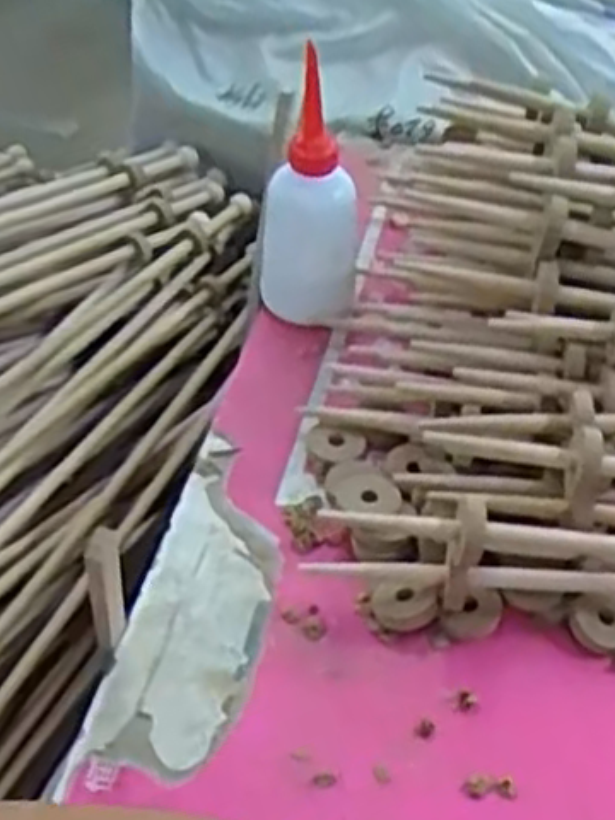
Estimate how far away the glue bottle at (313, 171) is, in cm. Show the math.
Edge pixels: (309, 39), (309, 326)
True size ≈ 17.4 cm
Size in pixels = 326 − 39 = 287 px
Focal length ≈ 1110 px
Distance from the camera = focal length × true size ÷ size in pixels = 1110 × 17.4 ÷ 287 = 67.3 cm
